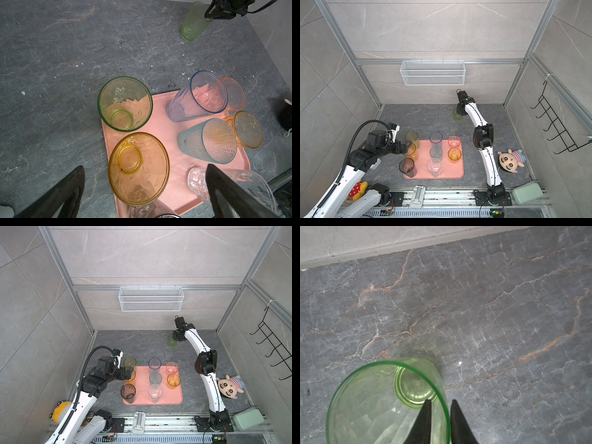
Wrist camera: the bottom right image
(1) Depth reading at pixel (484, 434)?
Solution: 16.6 cm
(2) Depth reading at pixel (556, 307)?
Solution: 17.0 cm
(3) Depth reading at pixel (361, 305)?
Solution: 17.2 cm
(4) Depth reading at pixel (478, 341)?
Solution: 16.9 cm
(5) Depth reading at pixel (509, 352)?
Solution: 16.9 cm
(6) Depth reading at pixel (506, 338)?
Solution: 16.9 cm
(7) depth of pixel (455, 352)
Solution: 16.9 cm
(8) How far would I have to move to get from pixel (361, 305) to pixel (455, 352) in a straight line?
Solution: 14.8 cm
